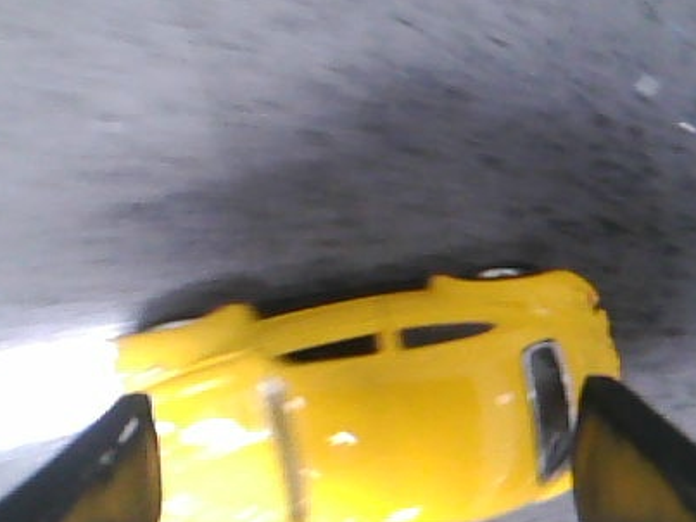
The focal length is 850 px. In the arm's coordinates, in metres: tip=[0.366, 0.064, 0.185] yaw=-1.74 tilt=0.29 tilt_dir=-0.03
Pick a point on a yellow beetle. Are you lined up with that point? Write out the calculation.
Yellow beetle: pixel (408, 412)
Where the gripper would land: (389, 395)
Error right in the picture ~ 0.003 m
Error up in the picture ~ -0.002 m
Picture right, in the arm's axes = (cos(yaw), sin(yaw)) = (cos(-1.74), sin(-1.74)) = (-0.168, -0.986)
Picture up, in the arm's axes = (-sin(yaw), cos(yaw)) = (0.986, -0.168)
Move = error right * picture right + error up * picture up = 0.003 * (-0.168, -0.986) + (-0.002) * (0.986, -0.168) = (-0.002, -0.003) m
Target = tip + move = (0.366, 0.064) + (-0.002, -0.003) = (0.364, 0.061) m
Distance to move = sqrt((-0.002)**2 + (-0.003)**2) = 0.004 m
Lined up (within 0.02 m)? 0.004 < 0.02, so yes
